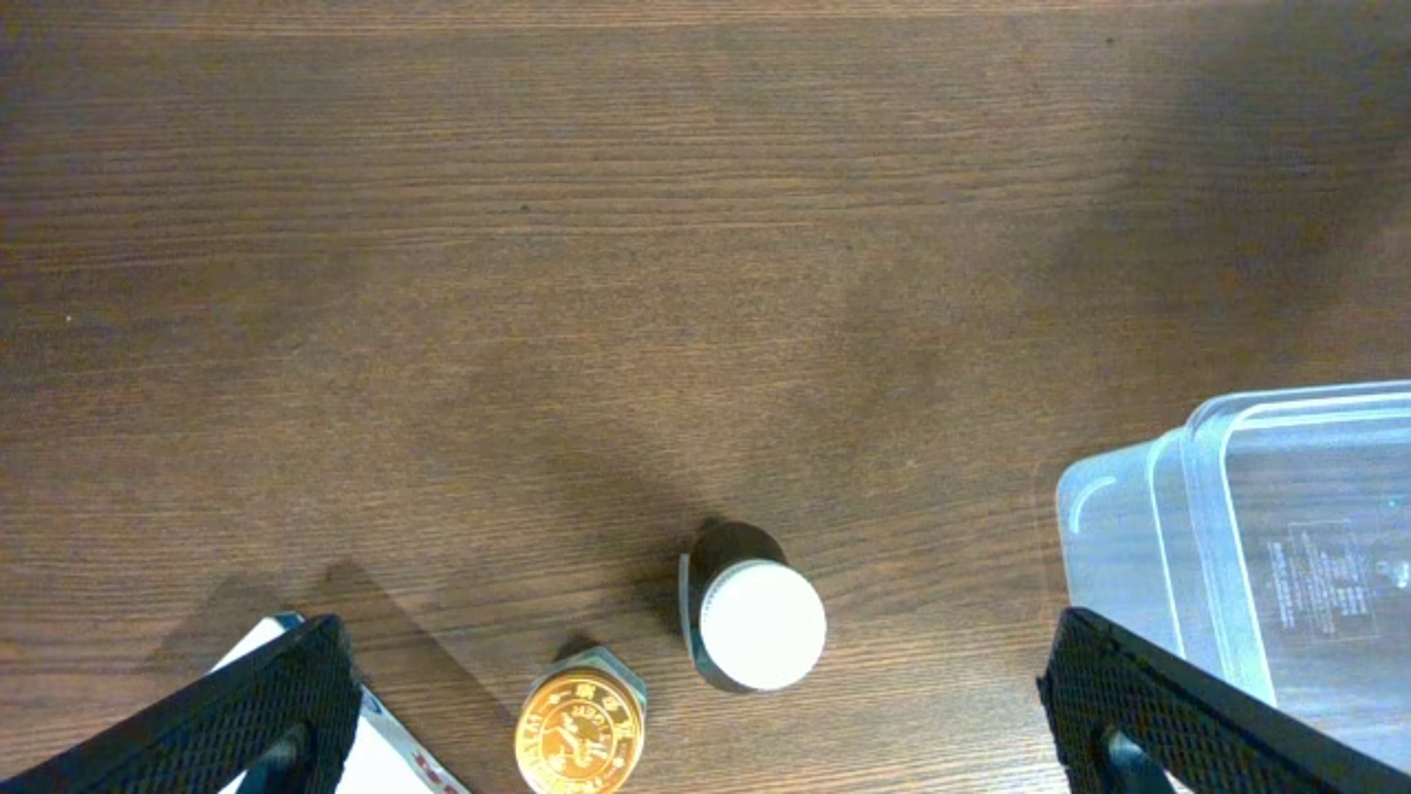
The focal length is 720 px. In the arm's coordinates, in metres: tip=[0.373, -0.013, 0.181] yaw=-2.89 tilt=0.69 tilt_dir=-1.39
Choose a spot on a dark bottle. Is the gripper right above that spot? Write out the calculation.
Dark bottle: pixel (755, 623)
Going straight down, the gripper lands at: (673, 597)
Offset right in the image: about 0.018 m
Offset up in the image: about -0.002 m
Image right, in the arm's axes = (cos(yaw), sin(yaw)) = (cos(-2.89), sin(-2.89)) = (-0.969, -0.249)
Image up, in the arm's axes = (-sin(yaw), cos(yaw)) = (0.249, -0.969)
Move = offset right * image right + offset up * image up = 0.018 * (-0.969, -0.249) + (-0.002) * (0.249, -0.969) = (-0.018, -0.003) m
Target = tip + move = (0.373, -0.013) + (-0.018, -0.003) = (0.355, -0.016) m
Length of the move = sqrt((-0.018)^2 + (-0.003)^2) = 0.018 m
Lined up (within 0.02 m)? 0.018 < 0.02, so yes
